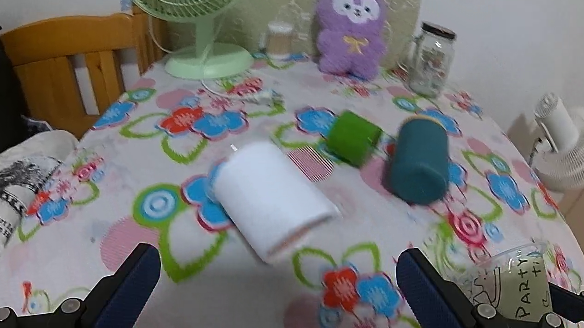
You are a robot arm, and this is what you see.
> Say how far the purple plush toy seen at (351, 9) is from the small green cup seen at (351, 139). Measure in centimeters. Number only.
32.2
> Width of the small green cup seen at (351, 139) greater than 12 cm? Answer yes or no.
No
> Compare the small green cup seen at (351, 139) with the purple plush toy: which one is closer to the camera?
small green cup
